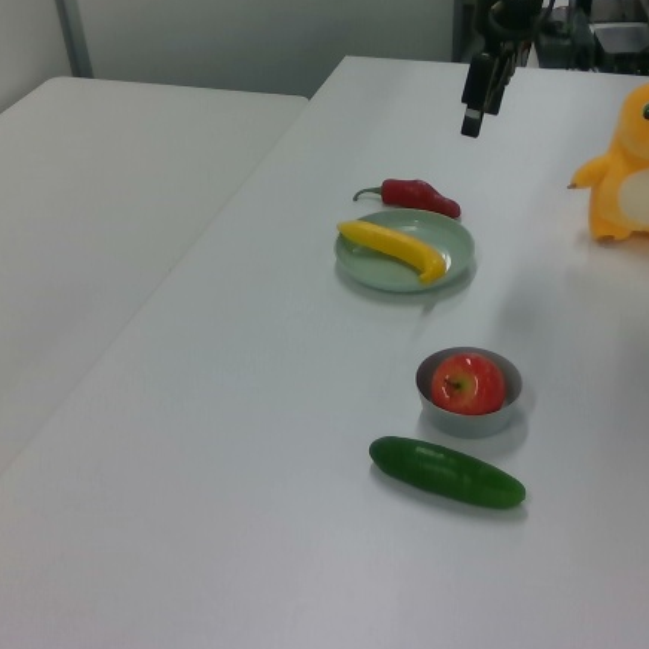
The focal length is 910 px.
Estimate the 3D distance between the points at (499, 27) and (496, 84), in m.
0.065
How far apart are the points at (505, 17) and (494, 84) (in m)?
0.077
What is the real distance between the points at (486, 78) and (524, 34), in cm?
7.0
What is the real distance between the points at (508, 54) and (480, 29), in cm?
6.0
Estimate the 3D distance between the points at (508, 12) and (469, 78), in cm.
8.2
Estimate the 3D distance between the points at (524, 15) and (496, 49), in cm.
4.8
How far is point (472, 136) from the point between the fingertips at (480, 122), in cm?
5.0
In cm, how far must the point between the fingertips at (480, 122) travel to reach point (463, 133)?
5.0
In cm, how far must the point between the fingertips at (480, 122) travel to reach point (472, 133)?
5.6
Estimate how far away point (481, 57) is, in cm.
103.3
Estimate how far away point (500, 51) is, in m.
1.054
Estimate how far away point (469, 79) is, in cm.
104.6
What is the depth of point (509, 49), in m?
1.099
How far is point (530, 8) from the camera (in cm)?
102.8
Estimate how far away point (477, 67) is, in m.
1.038
